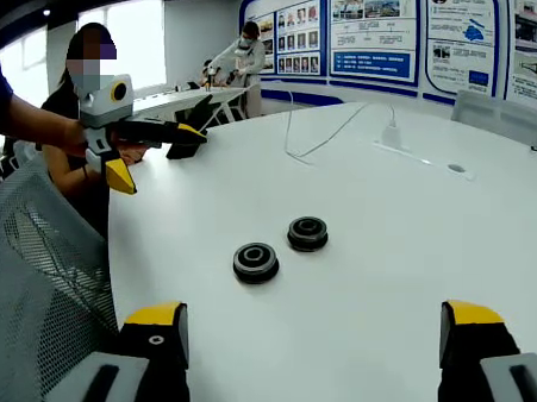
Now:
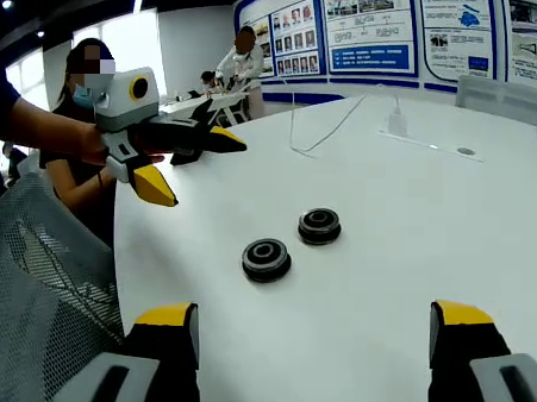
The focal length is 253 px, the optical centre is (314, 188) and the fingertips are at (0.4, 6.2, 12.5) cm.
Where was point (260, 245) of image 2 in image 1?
[250, 249]
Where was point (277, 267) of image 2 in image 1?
[266, 271]
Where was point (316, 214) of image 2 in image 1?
[305, 222]
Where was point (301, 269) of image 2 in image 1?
[290, 274]
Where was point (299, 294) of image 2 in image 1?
[287, 298]
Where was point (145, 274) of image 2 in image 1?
[138, 270]
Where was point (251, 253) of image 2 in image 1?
[242, 256]
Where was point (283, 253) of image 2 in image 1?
[272, 258]
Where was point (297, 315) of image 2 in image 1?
[283, 318]
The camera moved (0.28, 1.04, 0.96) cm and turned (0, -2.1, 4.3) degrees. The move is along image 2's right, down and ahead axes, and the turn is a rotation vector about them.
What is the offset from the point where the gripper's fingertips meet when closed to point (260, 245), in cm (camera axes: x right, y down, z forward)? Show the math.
In image 1: (250, 249)
Lens distortion: small
With the camera's turn undone = (250, 249) rotated by (0, 2.1, -4.3) degrees = (264, 253)
Parallax in y = 253 − 245 = 8 px, too small to triangulate
Depth by eye ≈ 22.5 cm
Right of the camera ≈ -5.0 cm
Down from the camera ≈ 5.3 cm
Offset = (right, down, depth) − fingertips = (-5.0, 5.3, 22.5) − (0.4, 6.2, 12.5) = (-5.4, -0.9, 10.0) cm
Between the fingers? no
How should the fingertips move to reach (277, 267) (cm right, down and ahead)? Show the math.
In image 1: (266, 271)
Lens distortion: small
With the camera's turn undone = (266, 271) rotated by (0, 2.1, -4.3) degrees = (282, 274)
Parallax in y = 274 − 267 = 7 px, too small to triangulate
Depth by eye ≈ 20.4 cm
Right of the camera ≈ -3.1 cm
Down from the camera ≈ 6.7 cm
Offset = (right, down, depth) − fingertips = (-3.1, 6.7, 20.4) − (0.4, 6.2, 12.5) = (-3.5, 0.5, 7.9) cm
Between the fingers? no
